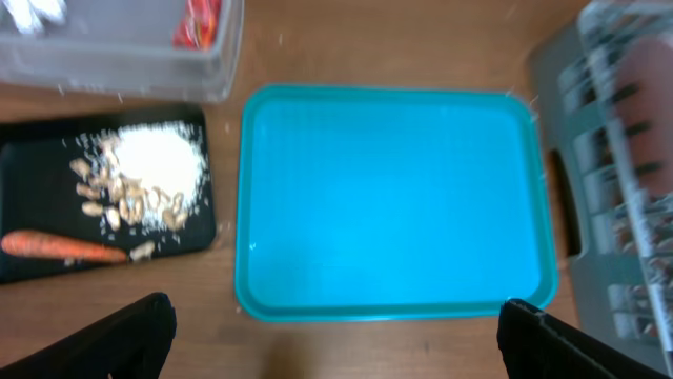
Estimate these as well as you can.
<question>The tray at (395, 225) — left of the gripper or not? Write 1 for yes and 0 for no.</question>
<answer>0</answer>
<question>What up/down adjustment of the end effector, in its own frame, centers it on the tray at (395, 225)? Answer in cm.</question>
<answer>Down by 16.8 centimeters.</answer>
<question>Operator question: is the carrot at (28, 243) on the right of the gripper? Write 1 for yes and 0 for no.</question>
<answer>0</answer>
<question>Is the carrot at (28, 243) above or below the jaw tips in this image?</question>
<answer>Above.</answer>
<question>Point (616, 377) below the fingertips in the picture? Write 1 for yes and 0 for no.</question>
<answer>1.</answer>
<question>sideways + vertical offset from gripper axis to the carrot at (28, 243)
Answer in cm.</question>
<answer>Left by 34.6 centimeters / down by 14.7 centimeters.</answer>
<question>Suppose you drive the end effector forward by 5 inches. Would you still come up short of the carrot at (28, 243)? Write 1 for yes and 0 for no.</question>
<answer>1</answer>
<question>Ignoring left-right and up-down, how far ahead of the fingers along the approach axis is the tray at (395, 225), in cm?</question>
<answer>31.5 centimeters.</answer>
